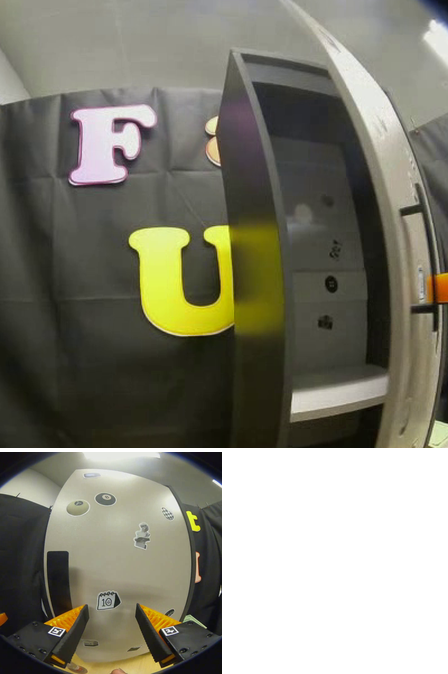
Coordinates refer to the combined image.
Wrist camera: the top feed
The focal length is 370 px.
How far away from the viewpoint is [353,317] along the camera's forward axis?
2.890ft

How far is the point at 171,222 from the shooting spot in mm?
968

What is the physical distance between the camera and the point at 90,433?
2.422 ft

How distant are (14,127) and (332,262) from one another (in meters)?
1.057

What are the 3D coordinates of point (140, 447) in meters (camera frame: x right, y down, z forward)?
(-0.184, 0.666, 0.755)

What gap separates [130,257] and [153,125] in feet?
1.551

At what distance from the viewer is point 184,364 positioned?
847mm

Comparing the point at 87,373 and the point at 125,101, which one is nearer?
the point at 87,373

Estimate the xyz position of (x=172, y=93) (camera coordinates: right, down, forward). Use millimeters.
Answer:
(-134, -501, 1127)

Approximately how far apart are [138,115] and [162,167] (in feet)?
0.693

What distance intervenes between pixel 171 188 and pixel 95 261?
1.028 ft

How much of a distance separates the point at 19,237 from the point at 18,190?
16.9cm

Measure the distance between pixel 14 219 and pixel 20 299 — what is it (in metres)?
0.265

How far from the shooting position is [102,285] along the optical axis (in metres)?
0.869

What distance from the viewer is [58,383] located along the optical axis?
0.761 m

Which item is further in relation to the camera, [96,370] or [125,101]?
[125,101]

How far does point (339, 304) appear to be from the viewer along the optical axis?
0.876 metres

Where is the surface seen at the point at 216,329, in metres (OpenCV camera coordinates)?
(-0.011, 0.308, 0.895)

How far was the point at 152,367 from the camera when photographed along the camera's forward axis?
82.6 cm

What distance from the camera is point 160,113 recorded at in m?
1.079
